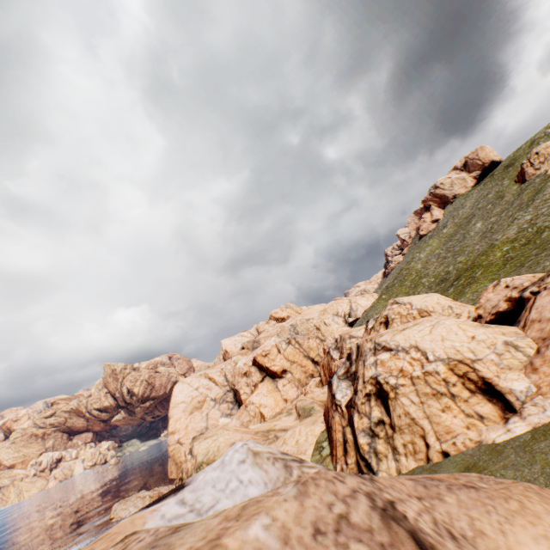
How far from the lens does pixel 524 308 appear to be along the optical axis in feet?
53.8

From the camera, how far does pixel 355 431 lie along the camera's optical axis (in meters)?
16.0

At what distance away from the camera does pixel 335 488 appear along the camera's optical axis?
4.20 meters

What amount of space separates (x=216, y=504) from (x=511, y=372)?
13136 millimetres

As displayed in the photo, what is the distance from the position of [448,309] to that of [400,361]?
569 inches

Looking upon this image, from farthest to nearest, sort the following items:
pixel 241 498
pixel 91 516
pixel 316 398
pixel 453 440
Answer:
pixel 91 516 > pixel 316 398 > pixel 453 440 > pixel 241 498

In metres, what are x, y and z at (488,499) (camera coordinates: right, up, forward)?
(3.75, -3.95, 4.83)

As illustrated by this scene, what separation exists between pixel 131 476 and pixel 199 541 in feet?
324

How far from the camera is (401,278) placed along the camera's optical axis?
77.2 metres

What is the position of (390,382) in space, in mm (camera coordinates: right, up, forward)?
(6390, -5962, 15203)

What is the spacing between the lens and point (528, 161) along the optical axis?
65.2 meters

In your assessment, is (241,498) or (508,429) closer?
(241,498)

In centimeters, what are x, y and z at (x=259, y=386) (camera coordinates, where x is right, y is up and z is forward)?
(-378, -2646, 6538)

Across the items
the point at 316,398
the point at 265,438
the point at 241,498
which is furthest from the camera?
the point at 316,398

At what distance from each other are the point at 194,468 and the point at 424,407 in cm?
2501

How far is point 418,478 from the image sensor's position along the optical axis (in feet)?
18.1

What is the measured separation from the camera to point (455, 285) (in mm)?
45906

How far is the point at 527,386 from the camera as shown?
1127cm

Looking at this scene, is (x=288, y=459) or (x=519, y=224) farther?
(x=519, y=224)

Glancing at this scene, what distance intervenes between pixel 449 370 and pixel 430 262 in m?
67.9

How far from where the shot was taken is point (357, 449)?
51.2ft

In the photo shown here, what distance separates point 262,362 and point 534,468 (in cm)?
6249

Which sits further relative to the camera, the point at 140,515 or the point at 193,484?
the point at 193,484
